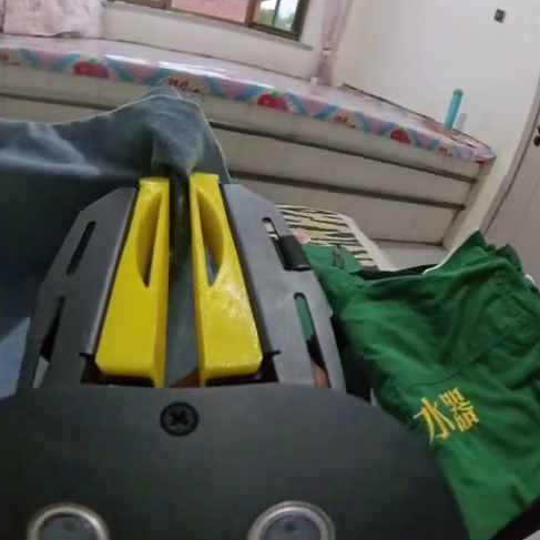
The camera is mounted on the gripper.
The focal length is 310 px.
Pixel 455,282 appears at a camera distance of 0.6 metres.
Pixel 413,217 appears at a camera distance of 2.9 metres.
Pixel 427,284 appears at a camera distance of 0.7 metres.
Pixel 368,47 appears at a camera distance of 3.7 metres.
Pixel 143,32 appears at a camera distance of 2.7 metres.
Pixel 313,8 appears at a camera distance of 3.4 metres.
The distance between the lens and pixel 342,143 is 2.1 metres.
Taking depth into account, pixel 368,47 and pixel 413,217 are 2.7 metres apart.
